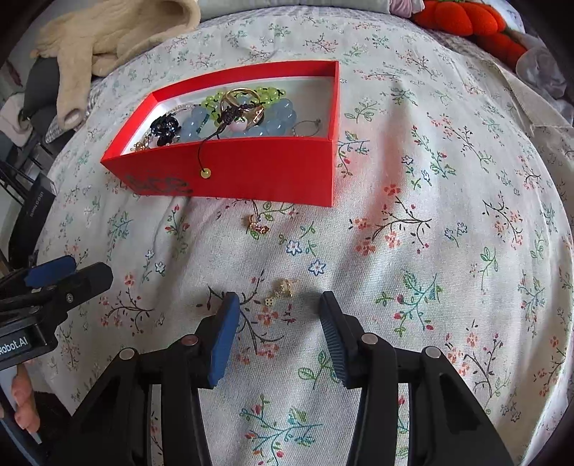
Find the distance between the red box seen at 266,172 and the camera. Answer in centimeters. A rough figure will do. Just the number.
12
How far is the spot at 366,157 from me, looking through this camera? Answer in centimeters. A rough figure will do. Just the number.
15
what is distance of the spot at 405,107 to the camera
Answer in centimeters. A rough figure will do. Just the number.
16
